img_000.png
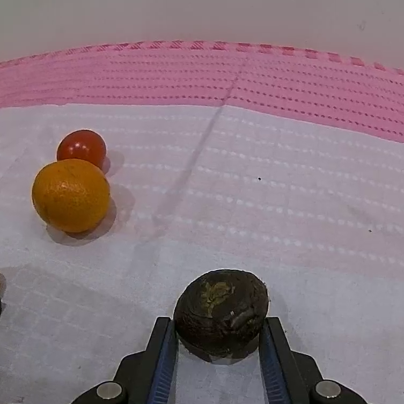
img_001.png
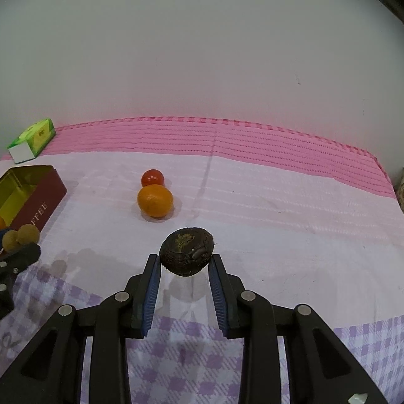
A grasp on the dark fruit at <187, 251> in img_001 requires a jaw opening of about 3 cm.
